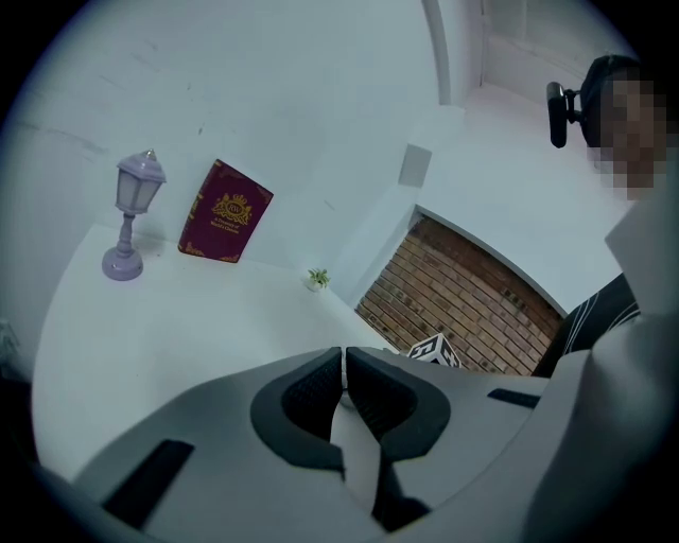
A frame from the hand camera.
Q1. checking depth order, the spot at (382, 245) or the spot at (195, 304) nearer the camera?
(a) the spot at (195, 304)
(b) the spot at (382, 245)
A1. a

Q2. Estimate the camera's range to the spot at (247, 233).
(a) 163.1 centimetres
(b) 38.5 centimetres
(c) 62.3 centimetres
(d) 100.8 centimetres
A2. b

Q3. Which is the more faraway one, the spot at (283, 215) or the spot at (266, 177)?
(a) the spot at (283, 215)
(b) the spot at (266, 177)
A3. a

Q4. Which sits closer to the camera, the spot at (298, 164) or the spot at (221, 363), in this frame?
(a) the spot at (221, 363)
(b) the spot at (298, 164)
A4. a

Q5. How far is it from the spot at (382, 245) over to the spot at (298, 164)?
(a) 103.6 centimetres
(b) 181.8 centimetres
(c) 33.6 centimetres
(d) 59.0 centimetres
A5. d

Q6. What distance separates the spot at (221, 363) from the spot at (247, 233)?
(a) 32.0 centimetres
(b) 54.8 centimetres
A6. a

